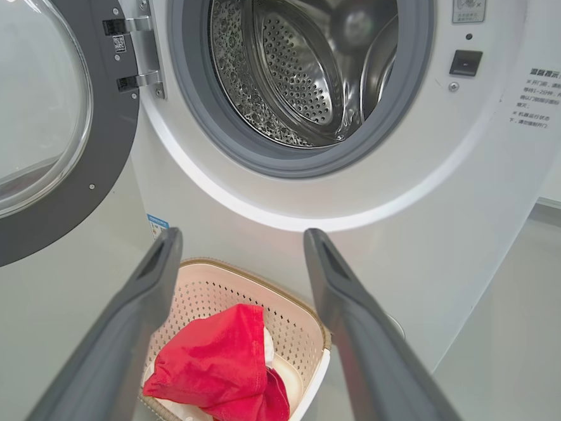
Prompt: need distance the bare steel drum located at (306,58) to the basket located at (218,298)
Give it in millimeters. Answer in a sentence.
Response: It comes to 571 mm.

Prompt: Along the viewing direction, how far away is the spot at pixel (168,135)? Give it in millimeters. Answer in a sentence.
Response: The spot at pixel (168,135) sits about 502 mm away.

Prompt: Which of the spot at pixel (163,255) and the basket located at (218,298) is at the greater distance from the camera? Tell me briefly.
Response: Probably the basket located at (218,298).

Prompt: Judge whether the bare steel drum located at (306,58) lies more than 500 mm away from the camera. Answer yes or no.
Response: Yes.

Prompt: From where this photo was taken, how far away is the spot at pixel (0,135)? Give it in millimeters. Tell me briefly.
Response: 288 mm, roughly.

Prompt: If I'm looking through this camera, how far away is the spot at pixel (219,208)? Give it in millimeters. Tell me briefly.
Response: Close to 510 mm.

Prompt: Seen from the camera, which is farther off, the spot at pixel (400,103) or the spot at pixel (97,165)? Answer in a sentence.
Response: That would be the spot at pixel (97,165).

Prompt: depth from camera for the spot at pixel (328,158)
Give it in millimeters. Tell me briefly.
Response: About 409 mm.

